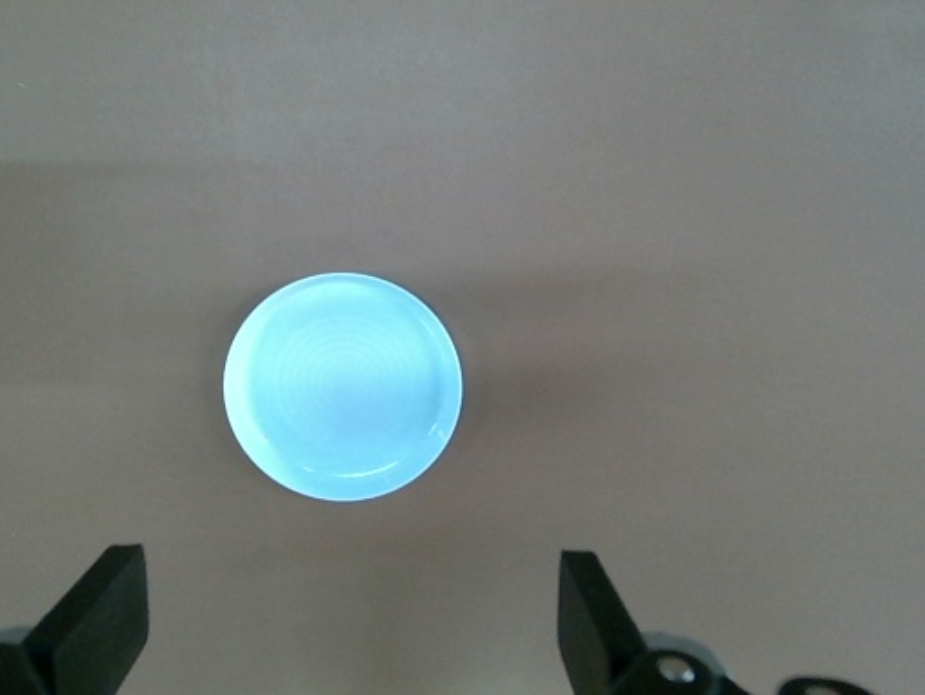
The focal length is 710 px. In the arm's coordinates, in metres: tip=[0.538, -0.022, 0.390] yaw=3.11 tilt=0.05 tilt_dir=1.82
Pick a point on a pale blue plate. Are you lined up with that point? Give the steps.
Pale blue plate: pixel (342, 373)
Spot straight below the gripper: (379, 306)
Error right in the picture: about -0.030 m
Error up in the picture: about -0.054 m
Picture right, in the arm's axes = (cos(yaw), sin(yaw)) = (cos(3.11), sin(3.11)) = (-1.000, 0.032)
Picture up, in the arm's axes = (-sin(yaw), cos(yaw)) = (-0.032, -1.000)
Move = error right * picture right + error up * picture up = -0.030 * (-1.000, 0.032) + (-0.054) * (-0.032, -1.000) = (0.032, 0.053) m
New position = tip + move = (0.538, -0.022) + (0.032, 0.053) = (0.570, 0.031) m
Length of the move = sqrt(0.032^2 + 0.053^2) = 0.062 m
Lined up (within 0.02 m)? 0.062 >= 0.02, so no
